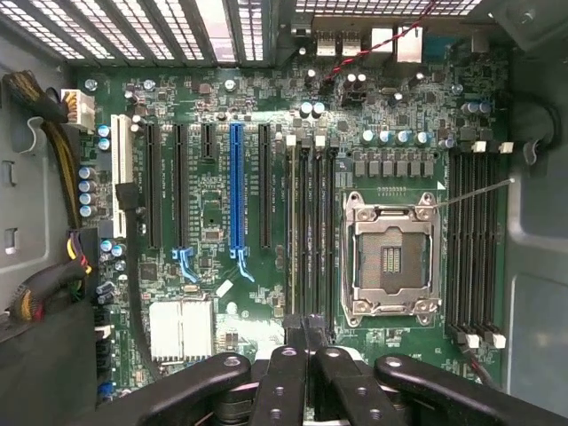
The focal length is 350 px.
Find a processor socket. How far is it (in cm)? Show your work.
Position in the image: (391, 241)
Edges: (390, 205), (391, 315)
Span in the image = √((391 - 390)² + (315 - 205)²) = 110 px
Actual span ≈ 8.3 cm
Depth = focal length · actual span / span in the image = 350 · 8.3 / 110 = 26.4 cm
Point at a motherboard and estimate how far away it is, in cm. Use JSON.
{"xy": [293, 184], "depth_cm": 23.7}
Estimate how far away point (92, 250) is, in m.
0.25
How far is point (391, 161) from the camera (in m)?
0.26
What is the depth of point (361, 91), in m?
0.25
